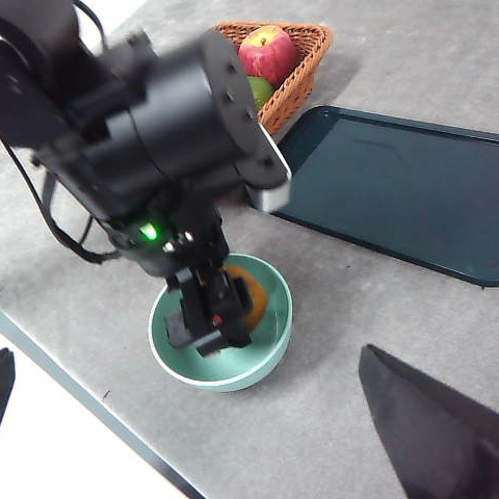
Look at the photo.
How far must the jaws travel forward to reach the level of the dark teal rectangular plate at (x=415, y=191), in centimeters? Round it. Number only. 33
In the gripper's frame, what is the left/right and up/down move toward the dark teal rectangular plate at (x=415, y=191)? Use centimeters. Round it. right: 21 / down: 4
